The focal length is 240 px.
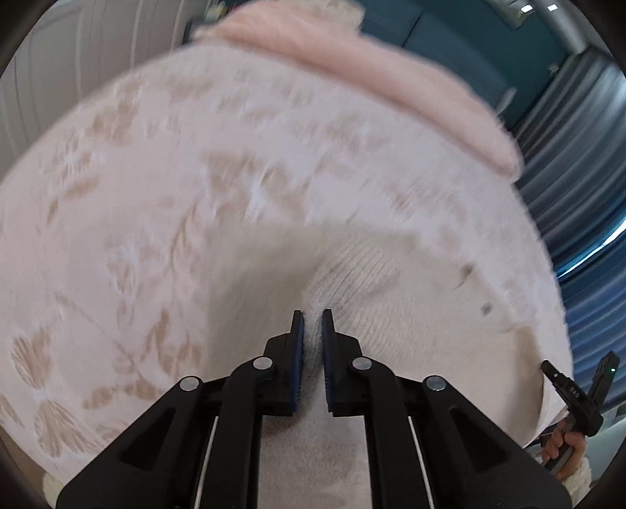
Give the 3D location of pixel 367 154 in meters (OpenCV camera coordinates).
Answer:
(0.101, -0.181, 0.402)

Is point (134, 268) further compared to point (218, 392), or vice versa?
point (134, 268)

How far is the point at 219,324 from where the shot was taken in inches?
6.47

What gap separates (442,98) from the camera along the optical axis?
2.455ft

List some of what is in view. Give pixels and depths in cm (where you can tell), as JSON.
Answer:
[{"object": "small cream knitted garment", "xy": [372, 282]}, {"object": "folded pink cloth", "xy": [372, 67], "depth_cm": 60.7}]

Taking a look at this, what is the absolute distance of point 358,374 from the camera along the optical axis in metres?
0.072

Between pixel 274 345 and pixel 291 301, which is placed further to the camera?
pixel 291 301

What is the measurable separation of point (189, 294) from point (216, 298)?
23mm

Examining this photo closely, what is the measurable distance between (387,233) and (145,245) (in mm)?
275

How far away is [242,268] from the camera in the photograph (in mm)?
194

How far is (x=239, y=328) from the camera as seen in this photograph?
0.162m

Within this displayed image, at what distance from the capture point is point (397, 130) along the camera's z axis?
554 millimetres

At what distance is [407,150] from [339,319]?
1.572ft

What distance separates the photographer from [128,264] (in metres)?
0.158

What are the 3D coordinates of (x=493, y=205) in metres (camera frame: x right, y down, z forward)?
(0.620, -0.167, 0.643)

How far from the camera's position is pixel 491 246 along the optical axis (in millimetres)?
460

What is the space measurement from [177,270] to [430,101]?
1.005m

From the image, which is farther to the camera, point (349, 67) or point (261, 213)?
point (349, 67)
